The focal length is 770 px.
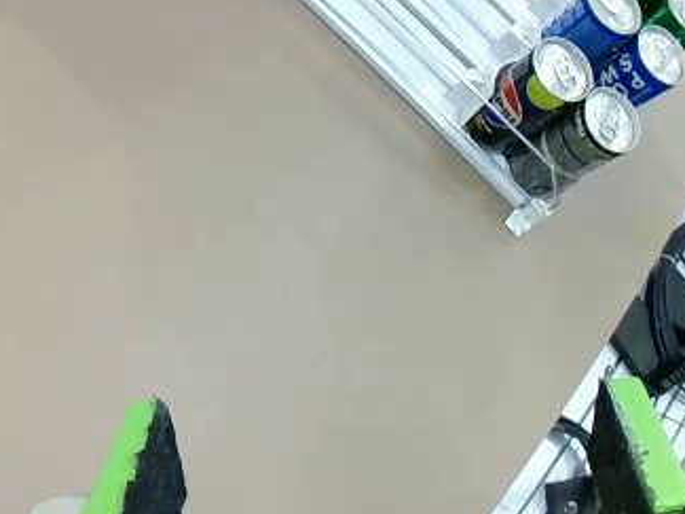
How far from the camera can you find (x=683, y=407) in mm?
825

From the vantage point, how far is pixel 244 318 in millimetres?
541

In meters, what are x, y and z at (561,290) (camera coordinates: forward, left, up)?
(0.637, -0.187, -0.031)

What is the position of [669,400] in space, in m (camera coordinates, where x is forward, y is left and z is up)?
(0.818, -0.374, -0.170)

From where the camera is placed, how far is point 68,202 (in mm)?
517

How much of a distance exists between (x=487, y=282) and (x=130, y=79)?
32.4cm

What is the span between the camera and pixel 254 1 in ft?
1.979

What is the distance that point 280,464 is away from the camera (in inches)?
20.67

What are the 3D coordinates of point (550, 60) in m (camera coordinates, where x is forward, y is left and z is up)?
(0.531, -0.153, 0.141)

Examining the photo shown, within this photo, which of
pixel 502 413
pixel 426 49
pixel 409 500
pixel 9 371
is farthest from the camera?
pixel 426 49

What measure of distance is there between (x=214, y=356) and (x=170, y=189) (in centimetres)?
12.5

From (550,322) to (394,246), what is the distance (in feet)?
0.500

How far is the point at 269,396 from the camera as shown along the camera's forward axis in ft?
1.751

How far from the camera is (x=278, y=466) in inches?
20.63

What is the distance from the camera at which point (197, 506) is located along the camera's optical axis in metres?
0.499

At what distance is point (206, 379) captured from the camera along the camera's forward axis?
522mm

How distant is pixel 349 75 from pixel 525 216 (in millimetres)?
188

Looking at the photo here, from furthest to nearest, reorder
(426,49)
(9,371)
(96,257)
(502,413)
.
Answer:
(426,49) > (502,413) > (96,257) > (9,371)

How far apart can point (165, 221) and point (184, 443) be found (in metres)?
0.157

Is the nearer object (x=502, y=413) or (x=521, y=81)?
(x=521, y=81)

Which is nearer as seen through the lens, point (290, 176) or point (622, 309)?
point (290, 176)

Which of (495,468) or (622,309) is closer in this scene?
(495,468)

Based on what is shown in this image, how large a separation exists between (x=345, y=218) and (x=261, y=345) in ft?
0.390
